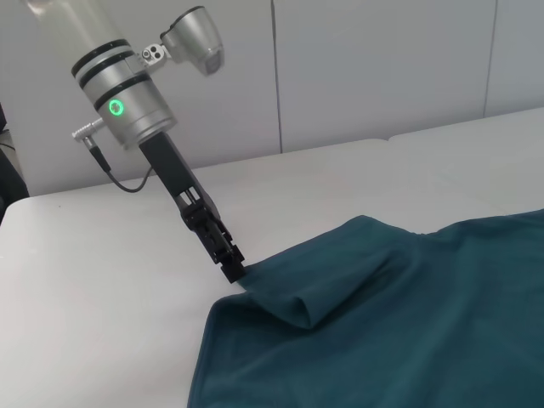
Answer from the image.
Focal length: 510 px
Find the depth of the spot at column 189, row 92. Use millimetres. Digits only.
785
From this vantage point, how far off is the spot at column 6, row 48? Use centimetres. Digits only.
69.3
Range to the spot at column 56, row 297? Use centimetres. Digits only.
53.2
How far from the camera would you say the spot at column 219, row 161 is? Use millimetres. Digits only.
852
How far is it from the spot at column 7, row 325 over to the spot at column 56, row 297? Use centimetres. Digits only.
5.2
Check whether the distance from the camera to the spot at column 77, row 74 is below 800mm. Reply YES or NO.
YES
